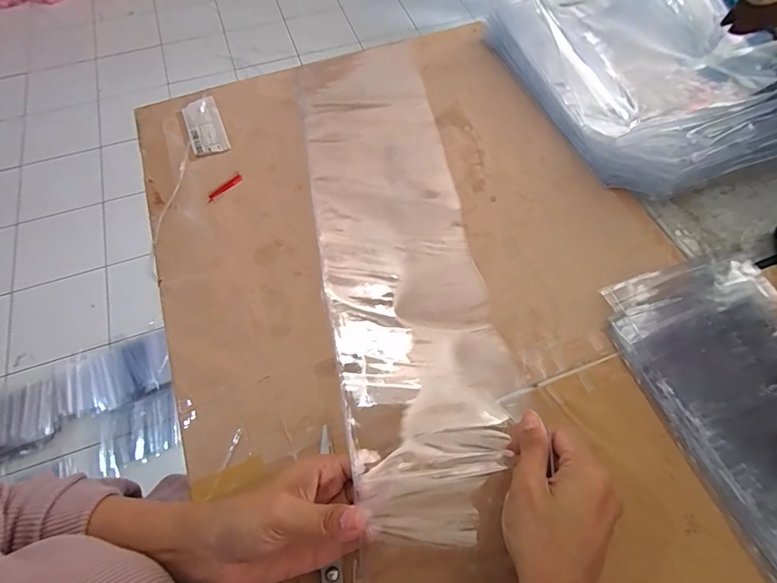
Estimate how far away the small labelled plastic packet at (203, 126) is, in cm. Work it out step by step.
Edge pixels: (196, 100), (215, 154)
True span ≈ 6.7 cm
Span in the image = √((215 - 196)² + (154 - 100)²) = 57 px
Focal length ≈ 420 px
Depth = focal length · true span / span in the image = 420 · 6.7 / 57 = 49.4 cm
